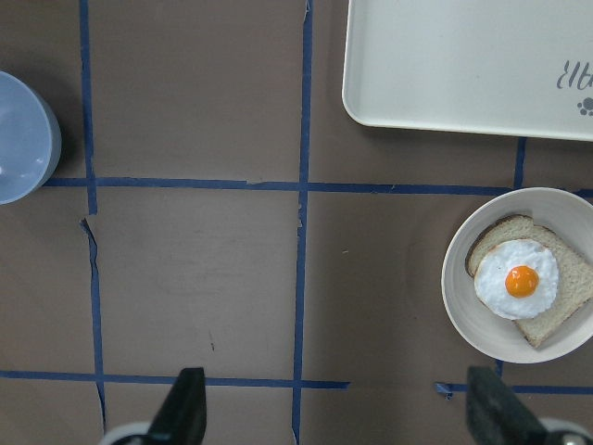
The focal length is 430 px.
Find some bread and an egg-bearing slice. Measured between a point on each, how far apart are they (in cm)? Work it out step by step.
Bread: at (575, 286), depth ≈ 47.7 cm
Egg-bearing slice: at (517, 277), depth ≈ 46.5 cm
Difference in the image plane ≈ 7.3 cm
Depth difference = 47.7 - 46.5 = 1.2 cm
Straight-line distance = √(difference in the image plane² + depth difference²) = √(7.3² + 1.2²) = 7.4 cm
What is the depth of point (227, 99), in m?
0.470
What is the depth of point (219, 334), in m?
0.511
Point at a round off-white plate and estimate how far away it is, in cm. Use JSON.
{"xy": [554, 209], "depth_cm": 47.3}
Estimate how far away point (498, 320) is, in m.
0.497
